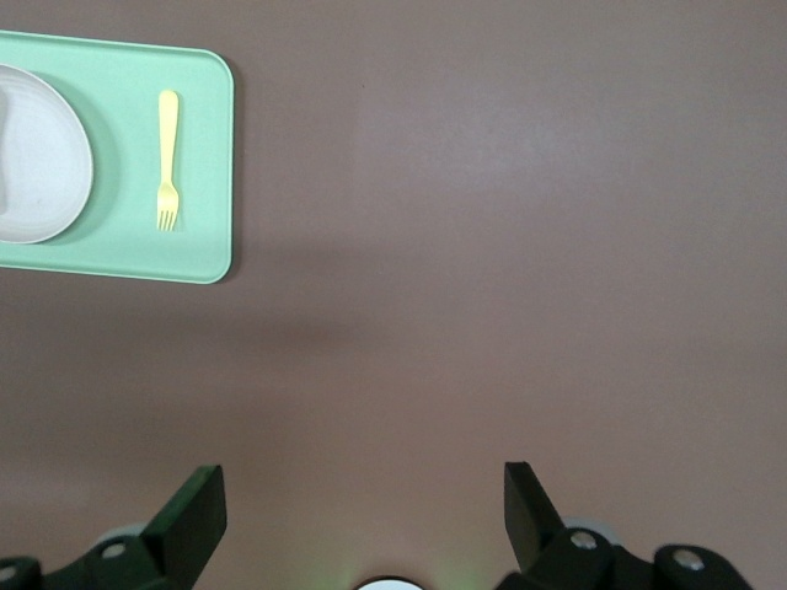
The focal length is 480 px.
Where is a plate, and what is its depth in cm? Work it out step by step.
Position in the image: (44, 146)
Edges: (46, 84), (46, 239)
Size in pixels = 239 − 84 = 155 px
Physical size ≈ 17.7 cm
Depth = focal length × physical size ÷ size in pixels = 480 × 17.7 ÷ 155 = 54.8 cm
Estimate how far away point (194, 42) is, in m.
0.527
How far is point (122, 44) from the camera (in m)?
0.526
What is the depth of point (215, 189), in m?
0.562
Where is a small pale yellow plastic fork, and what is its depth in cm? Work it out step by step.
Position in the image: (167, 98)
Edges: (168, 90), (168, 230)
Size in pixels = 230 − 90 = 140 px
Physical size ≈ 15.9 cm
Depth = focal length × physical size ÷ size in pixels = 480 × 15.9 ÷ 140 = 54.5 cm
